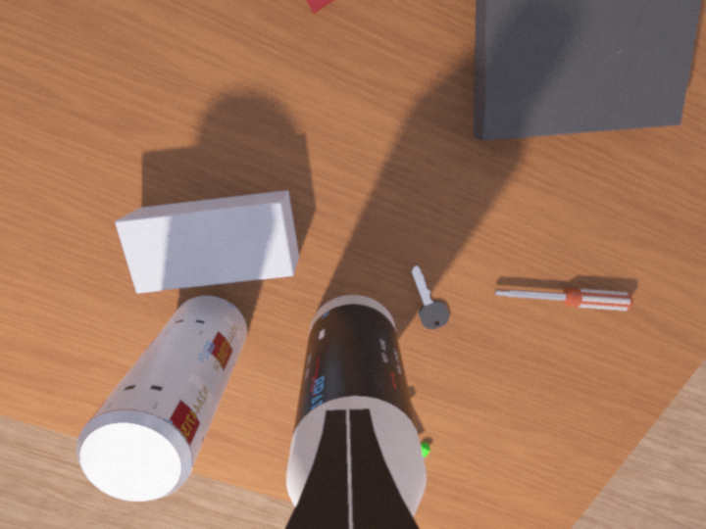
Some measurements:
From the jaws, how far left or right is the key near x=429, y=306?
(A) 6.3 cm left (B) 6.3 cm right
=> B
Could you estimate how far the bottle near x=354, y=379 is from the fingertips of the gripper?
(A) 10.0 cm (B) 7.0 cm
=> A
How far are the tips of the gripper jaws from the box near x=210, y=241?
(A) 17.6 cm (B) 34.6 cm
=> A
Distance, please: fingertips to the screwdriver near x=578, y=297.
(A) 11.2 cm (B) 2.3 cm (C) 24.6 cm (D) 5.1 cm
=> C
